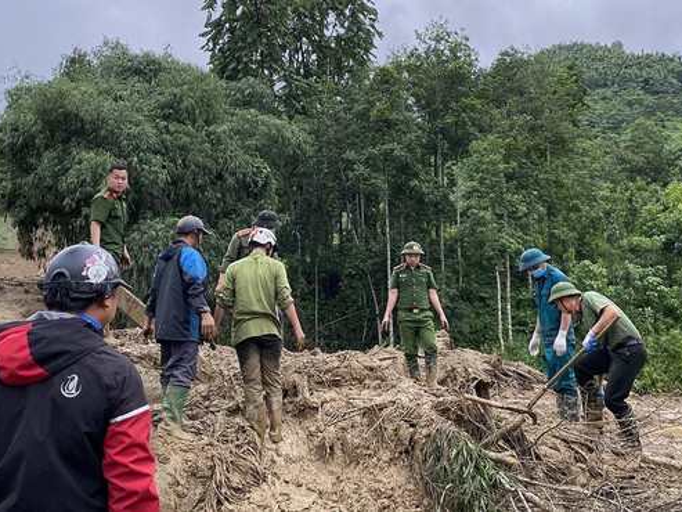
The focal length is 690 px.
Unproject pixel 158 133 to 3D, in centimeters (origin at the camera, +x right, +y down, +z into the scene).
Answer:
(-377, -253, 1440)

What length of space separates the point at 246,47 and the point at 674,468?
1826cm

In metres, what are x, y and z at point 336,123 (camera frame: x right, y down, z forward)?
(-0.11, -3.68, 19.14)

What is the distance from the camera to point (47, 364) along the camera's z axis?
1.75 meters

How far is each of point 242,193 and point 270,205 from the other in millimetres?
723

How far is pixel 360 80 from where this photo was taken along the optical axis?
1926 centimetres

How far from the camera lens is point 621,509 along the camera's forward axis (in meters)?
3.72

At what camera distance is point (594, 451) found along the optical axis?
4888 millimetres

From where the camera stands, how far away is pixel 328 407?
522cm

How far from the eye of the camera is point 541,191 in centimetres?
1832

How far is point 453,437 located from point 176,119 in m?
12.4

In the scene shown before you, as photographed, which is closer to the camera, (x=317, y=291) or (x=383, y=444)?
(x=383, y=444)

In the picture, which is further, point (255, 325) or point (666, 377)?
point (666, 377)

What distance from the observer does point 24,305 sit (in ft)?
38.9

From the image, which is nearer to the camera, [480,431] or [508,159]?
[480,431]

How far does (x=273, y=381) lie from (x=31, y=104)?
1114 cm

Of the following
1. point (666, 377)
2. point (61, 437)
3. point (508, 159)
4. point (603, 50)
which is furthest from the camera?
point (603, 50)

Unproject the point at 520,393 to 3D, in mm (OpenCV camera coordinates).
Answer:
(2283, 1747, 8597)

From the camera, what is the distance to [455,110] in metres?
18.7

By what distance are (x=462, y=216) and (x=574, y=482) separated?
1454 centimetres

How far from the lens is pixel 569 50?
237 ft

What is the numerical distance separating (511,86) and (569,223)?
4.23m

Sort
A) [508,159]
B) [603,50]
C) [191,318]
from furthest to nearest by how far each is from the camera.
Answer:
[603,50] > [508,159] > [191,318]
